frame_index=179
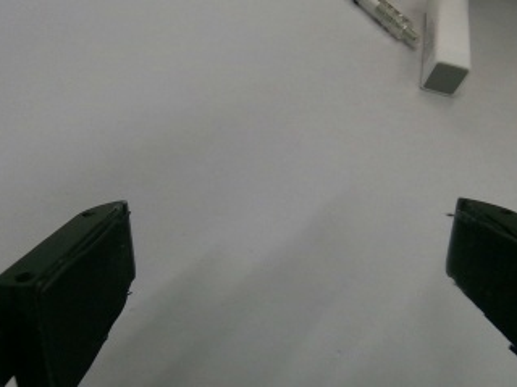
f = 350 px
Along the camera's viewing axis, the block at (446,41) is 194 millimeters out.
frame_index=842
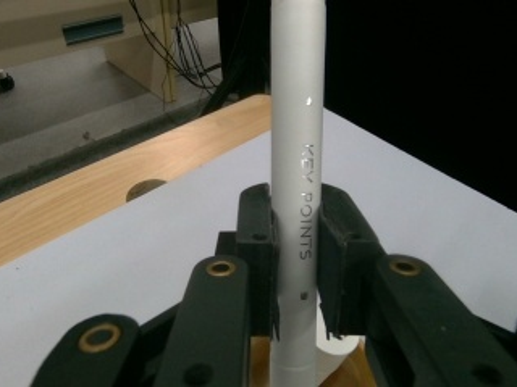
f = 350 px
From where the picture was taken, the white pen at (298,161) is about 88 millimeters away.
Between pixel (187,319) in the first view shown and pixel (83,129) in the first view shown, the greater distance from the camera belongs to pixel (83,129) in the first view shown.
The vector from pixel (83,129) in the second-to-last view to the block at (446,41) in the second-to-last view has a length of 197 millimeters.
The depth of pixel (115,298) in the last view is 255 millimeters.
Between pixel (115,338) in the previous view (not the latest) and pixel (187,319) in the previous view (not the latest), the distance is 24 millimeters.
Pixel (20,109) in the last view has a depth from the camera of 1481 millimeters.
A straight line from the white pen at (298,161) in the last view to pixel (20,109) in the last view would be 1770 millimeters long.
